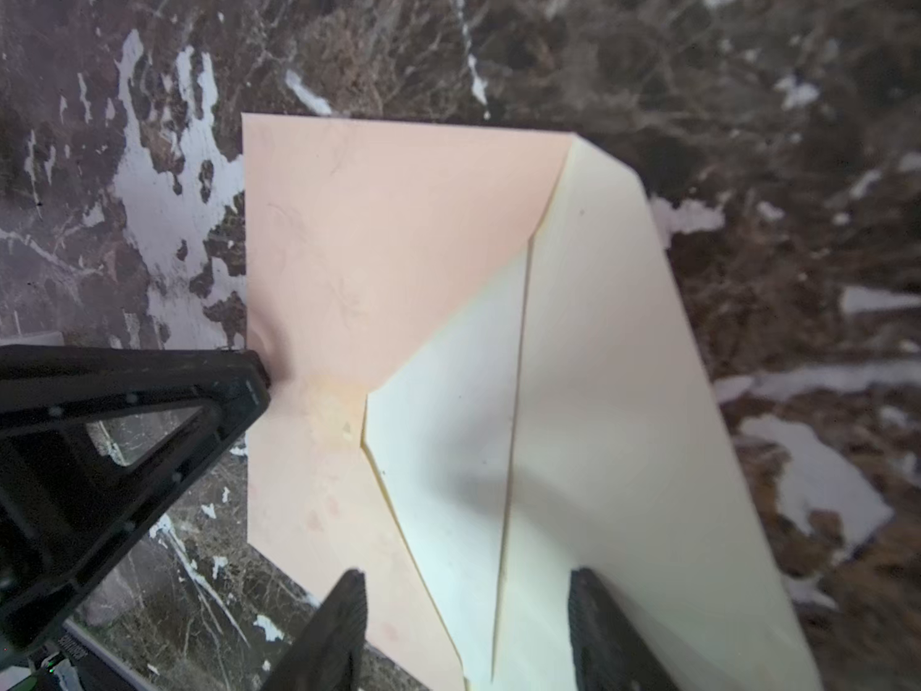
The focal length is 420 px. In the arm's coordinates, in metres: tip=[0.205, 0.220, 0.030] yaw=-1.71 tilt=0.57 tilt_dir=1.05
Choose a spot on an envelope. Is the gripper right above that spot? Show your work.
Envelope: pixel (487, 442)
Going straight down, the gripper lands at: (496, 507)
Offset right in the image ≈ -0.003 m
Offset up in the image ≈ 0.017 m
Image right, in the arm's axes = (cos(yaw), sin(yaw)) = (cos(-1.71), sin(-1.71)) = (-0.139, -0.990)
Image up, in the arm's axes = (-sin(yaw), cos(yaw)) = (0.990, -0.139)
Move = offset right * image right + offset up * image up = -0.003 * (-0.139, -0.990) + 0.017 * (0.990, -0.139) = (0.017, 0.001) m
Target = tip + move = (0.205, 0.220) + (0.017, 0.001) = (0.222, 0.221) m
Distance to move = sqrt(0.017^2 + 0.001^2) = 0.017 m
Lined up (within 0.02 m)? 0.017 < 0.02, so yes
